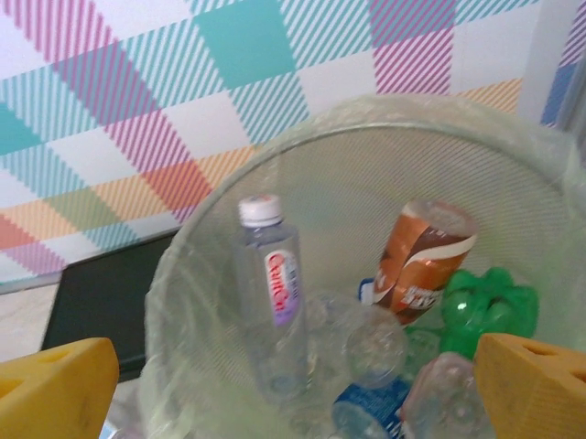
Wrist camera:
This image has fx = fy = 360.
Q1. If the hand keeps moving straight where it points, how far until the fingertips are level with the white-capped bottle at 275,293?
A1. 15.3 centimetres.

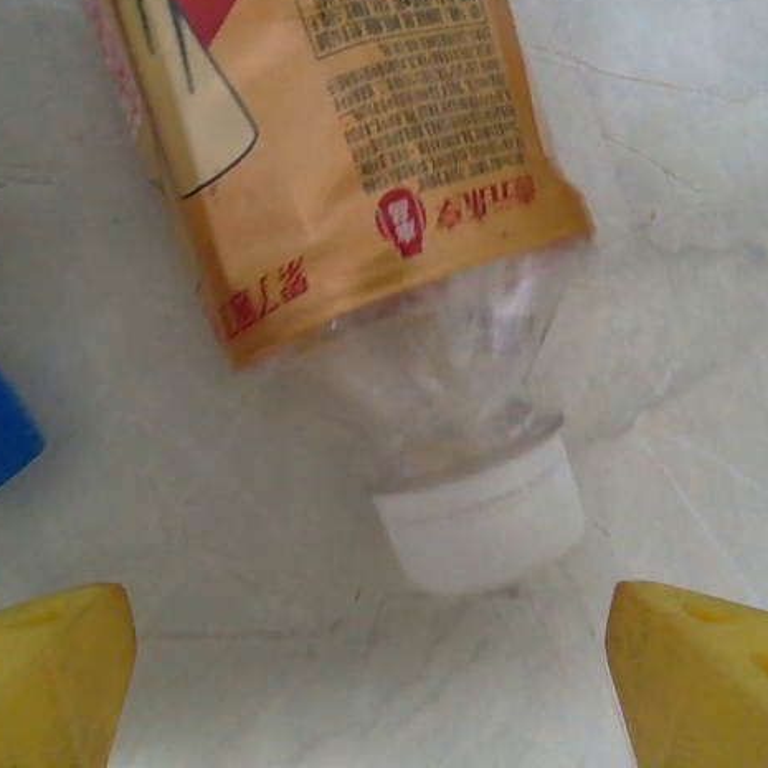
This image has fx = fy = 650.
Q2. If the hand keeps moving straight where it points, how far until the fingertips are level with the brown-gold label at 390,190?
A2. 0.6 centimetres.

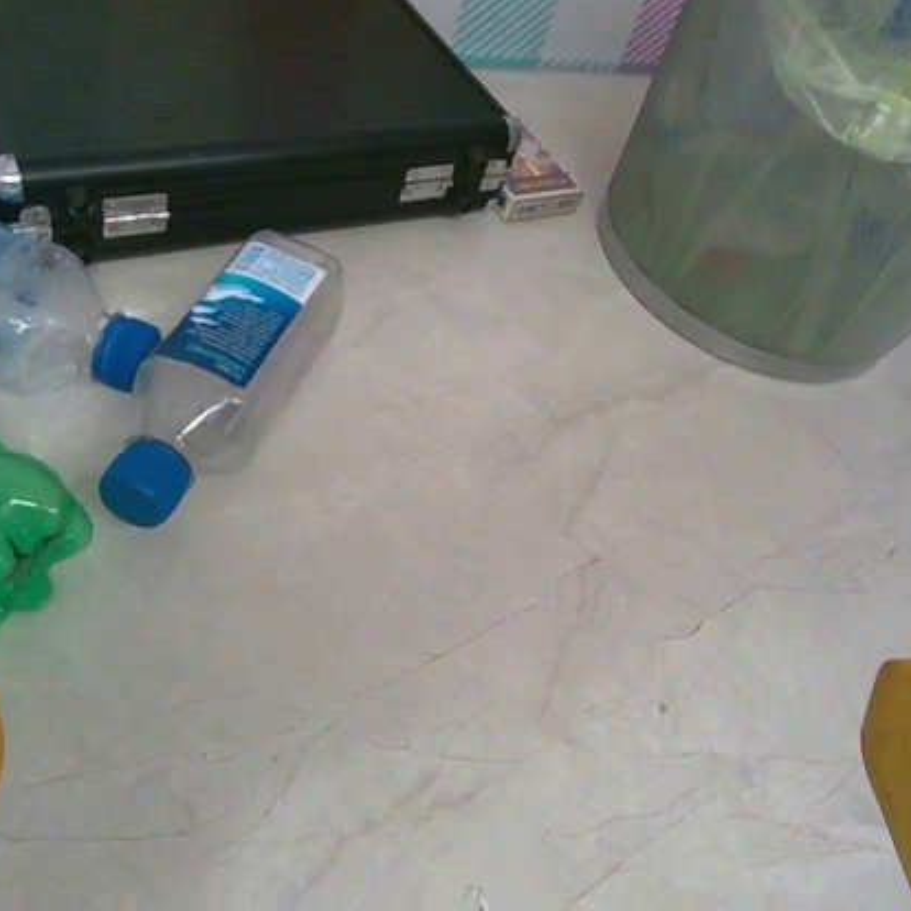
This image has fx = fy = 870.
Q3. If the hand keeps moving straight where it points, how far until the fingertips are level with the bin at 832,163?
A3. 34.4 centimetres.

